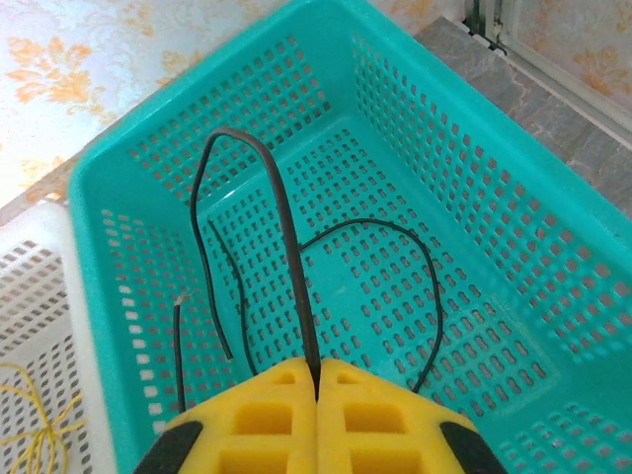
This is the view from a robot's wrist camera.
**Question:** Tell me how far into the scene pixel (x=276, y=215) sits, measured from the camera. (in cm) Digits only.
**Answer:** 34.6

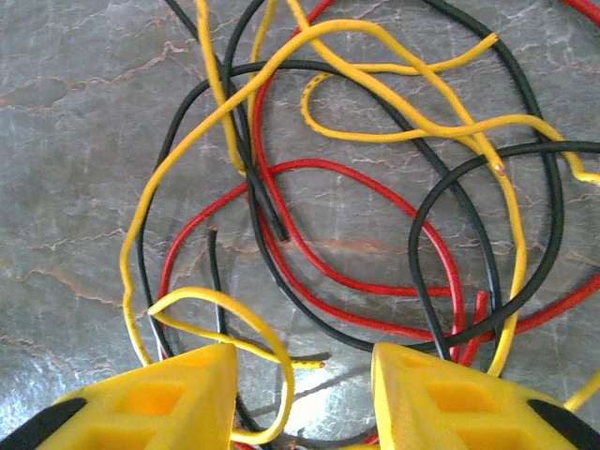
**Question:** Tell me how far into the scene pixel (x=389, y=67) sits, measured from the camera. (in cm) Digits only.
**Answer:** 13.2

